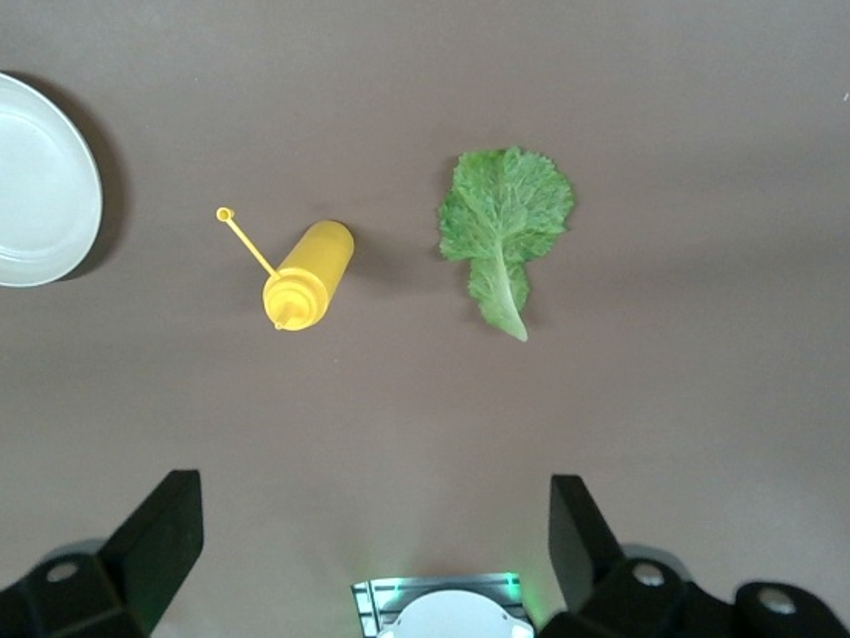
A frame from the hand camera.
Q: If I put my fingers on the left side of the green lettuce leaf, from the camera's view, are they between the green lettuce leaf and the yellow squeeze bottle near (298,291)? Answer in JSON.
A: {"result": "yes"}
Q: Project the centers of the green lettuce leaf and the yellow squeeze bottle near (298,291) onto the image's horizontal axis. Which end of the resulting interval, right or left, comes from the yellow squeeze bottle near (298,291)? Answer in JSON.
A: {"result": "left"}
